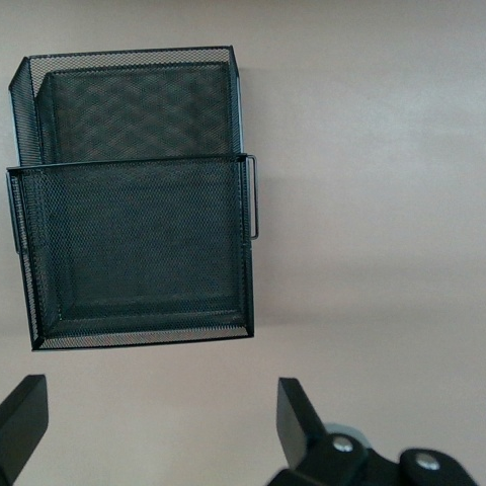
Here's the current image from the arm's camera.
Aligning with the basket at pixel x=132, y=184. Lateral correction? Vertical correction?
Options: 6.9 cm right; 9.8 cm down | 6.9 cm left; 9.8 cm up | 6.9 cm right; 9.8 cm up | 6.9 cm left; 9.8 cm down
6.9 cm left; 9.8 cm up
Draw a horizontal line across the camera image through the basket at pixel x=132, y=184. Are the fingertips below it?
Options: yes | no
yes
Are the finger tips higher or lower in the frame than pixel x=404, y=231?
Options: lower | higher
lower
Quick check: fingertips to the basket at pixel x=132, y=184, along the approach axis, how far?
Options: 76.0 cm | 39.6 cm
39.6 cm
